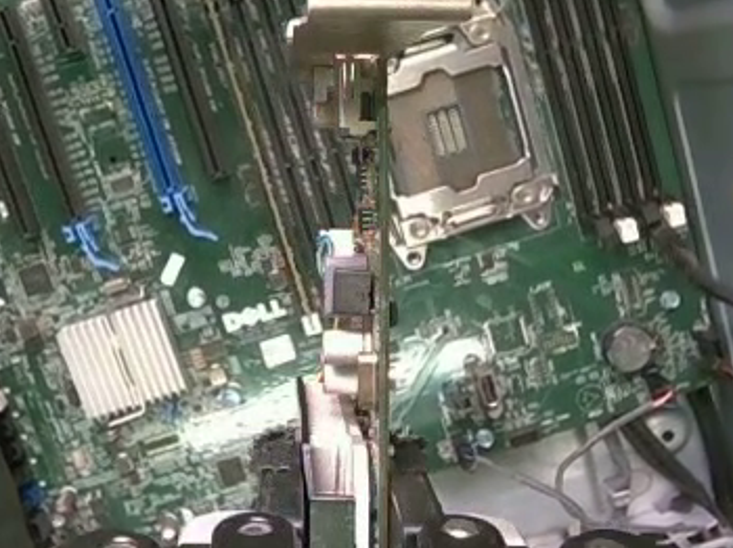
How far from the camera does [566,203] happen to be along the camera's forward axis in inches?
14.05

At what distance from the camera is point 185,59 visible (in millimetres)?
317

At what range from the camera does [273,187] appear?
1.102 feet

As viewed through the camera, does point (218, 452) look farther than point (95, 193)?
Yes

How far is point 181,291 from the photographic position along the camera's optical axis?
0.342m

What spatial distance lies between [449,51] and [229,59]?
0.089 metres

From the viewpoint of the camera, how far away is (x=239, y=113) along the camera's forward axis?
0.330 meters

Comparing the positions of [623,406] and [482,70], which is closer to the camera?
[482,70]

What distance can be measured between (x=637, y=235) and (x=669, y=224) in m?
0.014

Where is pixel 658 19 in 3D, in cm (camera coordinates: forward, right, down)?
(34.1, 11.8, -10.4)

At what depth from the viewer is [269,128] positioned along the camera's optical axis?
331mm

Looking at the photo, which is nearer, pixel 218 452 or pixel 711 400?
pixel 218 452

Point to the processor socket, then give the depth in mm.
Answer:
[463,145], 344 mm

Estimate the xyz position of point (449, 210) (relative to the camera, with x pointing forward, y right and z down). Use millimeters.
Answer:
(347, 34, -27)

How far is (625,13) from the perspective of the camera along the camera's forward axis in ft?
1.124

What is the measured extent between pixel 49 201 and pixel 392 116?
14.5 centimetres

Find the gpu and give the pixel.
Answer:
(346,341)

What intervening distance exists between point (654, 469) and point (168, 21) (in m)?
0.301

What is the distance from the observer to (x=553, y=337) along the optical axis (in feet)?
1.207

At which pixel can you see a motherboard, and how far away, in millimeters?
(252, 132), 331 millimeters
